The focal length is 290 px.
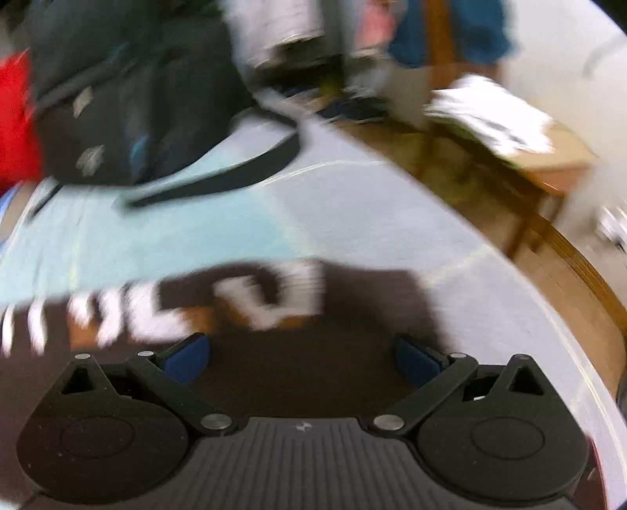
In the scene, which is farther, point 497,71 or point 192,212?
point 497,71

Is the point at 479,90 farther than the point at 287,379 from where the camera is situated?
Yes

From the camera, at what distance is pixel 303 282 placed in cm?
15.8

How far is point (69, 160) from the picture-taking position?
255 millimetres

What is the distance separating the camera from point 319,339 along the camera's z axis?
0.471 ft

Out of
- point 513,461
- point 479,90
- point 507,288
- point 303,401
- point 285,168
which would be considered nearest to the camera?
point 513,461

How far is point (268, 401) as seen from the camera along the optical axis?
12.7cm

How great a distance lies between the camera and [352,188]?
0.781 feet

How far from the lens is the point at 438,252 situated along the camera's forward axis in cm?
19.4

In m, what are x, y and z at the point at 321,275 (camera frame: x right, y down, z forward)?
(0.009, 0.003, 0.160)

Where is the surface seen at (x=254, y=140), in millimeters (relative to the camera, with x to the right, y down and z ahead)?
(-58, -149, 310)

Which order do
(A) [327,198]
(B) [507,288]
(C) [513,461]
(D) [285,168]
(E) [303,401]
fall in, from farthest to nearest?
(D) [285,168]
(A) [327,198]
(B) [507,288]
(E) [303,401]
(C) [513,461]

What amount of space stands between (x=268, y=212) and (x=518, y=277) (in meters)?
0.205

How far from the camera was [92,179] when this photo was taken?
26.1 centimetres

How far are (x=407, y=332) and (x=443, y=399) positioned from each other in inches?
3.19

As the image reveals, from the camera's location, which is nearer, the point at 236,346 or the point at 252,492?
the point at 252,492

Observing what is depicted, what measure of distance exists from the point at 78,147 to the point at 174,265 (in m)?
0.223

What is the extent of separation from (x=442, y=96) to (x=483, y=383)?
0.689 metres

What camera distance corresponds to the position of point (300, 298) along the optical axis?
15.4 centimetres

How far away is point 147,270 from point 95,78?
0.712 feet

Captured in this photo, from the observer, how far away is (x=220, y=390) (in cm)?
13.0

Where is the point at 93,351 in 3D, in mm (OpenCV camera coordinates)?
(-133, 51, 143)

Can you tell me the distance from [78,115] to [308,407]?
35.4cm
